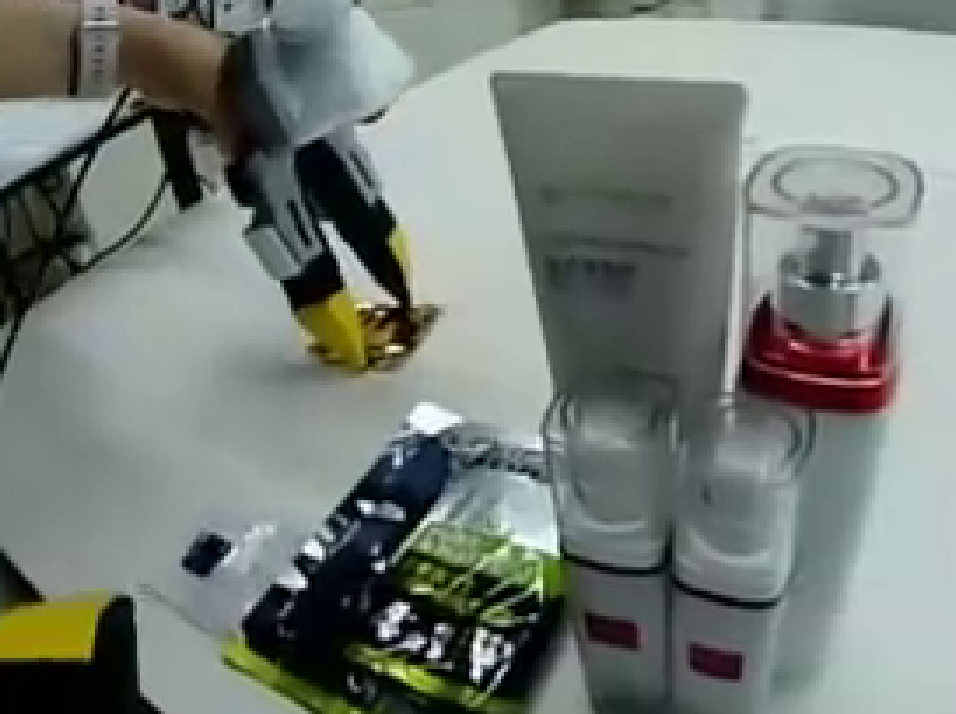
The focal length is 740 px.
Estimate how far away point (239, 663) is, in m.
0.231
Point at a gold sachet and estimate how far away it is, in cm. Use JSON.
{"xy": [393, 341], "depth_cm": 41.2}
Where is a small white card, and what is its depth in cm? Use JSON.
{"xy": [201, 551], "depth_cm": 28.3}
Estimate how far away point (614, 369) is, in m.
0.178
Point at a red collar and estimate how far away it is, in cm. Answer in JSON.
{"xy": [824, 379], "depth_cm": 15.1}
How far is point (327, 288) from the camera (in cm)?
36.7
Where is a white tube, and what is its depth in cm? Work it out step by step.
Pixel: (618, 250)
Edges: (522, 236), (739, 242)
Size in the image = sqrt((739 - 522)^2 + (242 - 236)^2) = 217 px
Real size: about 5.2 cm
Depth = focal length * real size / size in the image = 740 * 5.2 / 217 = 17.7 cm
